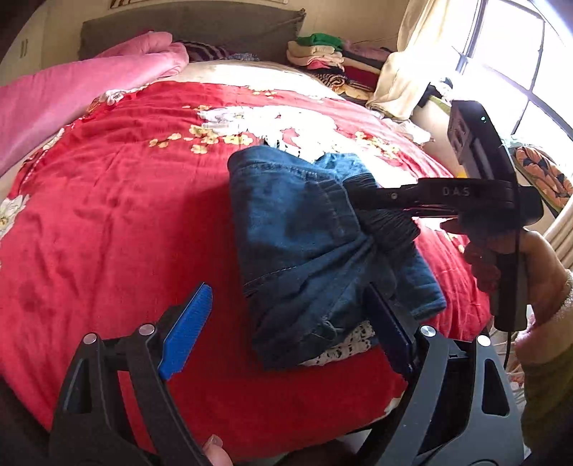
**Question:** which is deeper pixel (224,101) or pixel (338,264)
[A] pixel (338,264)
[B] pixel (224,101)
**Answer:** B

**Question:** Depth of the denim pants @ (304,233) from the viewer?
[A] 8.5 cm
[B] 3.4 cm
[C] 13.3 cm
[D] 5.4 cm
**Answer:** C

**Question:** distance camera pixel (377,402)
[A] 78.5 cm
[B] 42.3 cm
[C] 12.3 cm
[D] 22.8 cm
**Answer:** C

